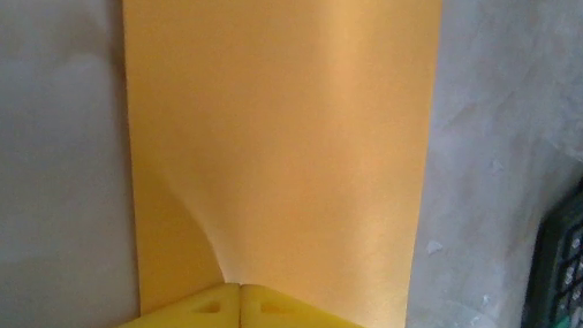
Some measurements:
The forward offset of the black calculator from the gripper's fingertips along the gripper's pointing direction is 12.9 cm.
The lateral shift required before the jaws line up with the black calculator is 19.1 cm to the right.
